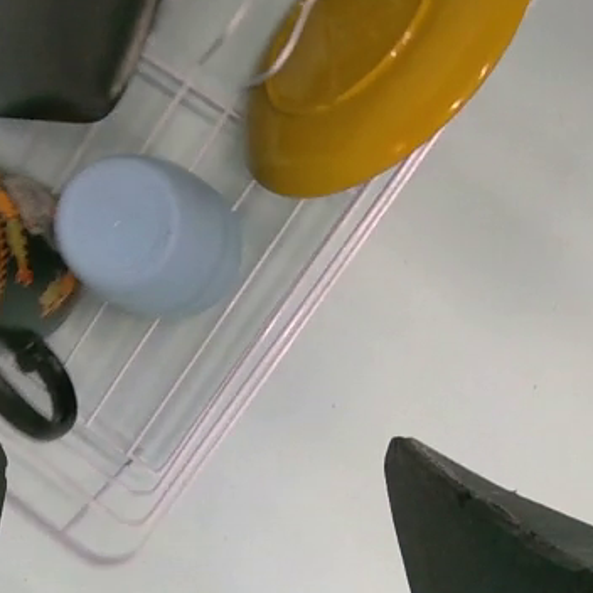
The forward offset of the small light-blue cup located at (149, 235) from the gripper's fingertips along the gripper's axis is 13.2 cm.
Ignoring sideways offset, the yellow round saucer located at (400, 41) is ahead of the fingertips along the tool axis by 18.6 cm.
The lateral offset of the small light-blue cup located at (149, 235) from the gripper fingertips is 1.9 cm to the left.
